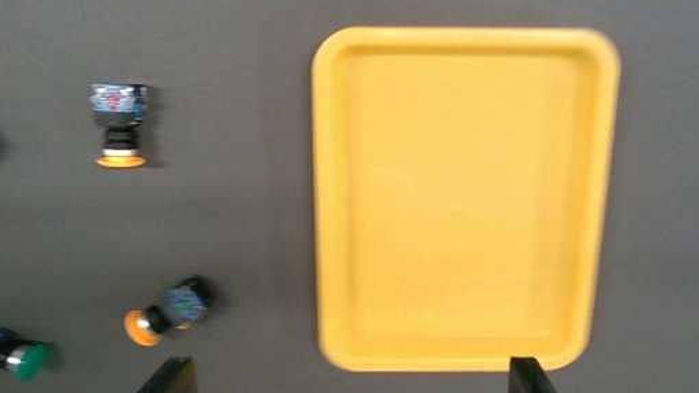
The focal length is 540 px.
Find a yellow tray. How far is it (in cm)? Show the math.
Position in the image: (463, 193)
Edges: (465, 28), (465, 371)
Apparent size = 371 - 28 = 343 px
Physical size ≈ 33.7 cm
Depth = focal length · physical size / apparent size = 540 · 33.7 / 343 = 53.1 cm
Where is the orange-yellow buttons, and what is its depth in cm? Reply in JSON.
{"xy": [116, 122], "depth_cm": 47.7}
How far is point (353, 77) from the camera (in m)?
0.492
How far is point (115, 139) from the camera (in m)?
0.479
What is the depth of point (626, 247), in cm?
54.0
